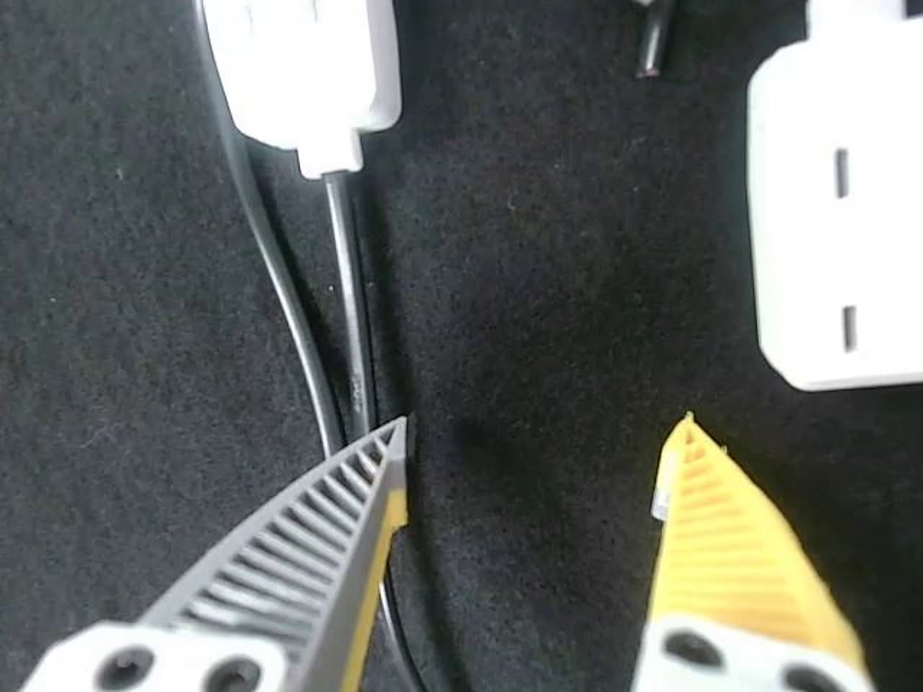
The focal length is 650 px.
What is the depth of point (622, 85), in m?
0.114
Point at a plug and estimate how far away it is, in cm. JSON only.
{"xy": [309, 71], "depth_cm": 11.0}
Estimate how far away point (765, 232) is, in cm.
10.4
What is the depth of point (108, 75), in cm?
13.9
